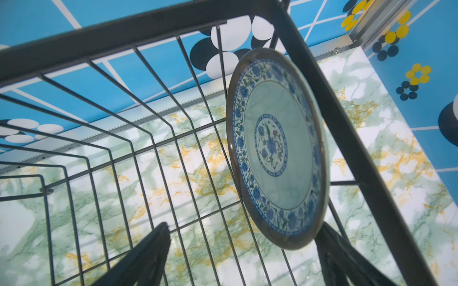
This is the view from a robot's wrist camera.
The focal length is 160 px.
What's the left/right, up/down, in/out move that gets the jaws onto the blue-patterned plate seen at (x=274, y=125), in cm?
=> right 2.8, up 4.1, forward 5.6
In tool terms, how much left/right and up/down until the tool tip points at the dish rack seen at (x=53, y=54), in cm?
=> left 8.8, up 8.8
Give the along-axis distance from the fingertip plane to the dish rack. Give it in cm.
=> 2.1
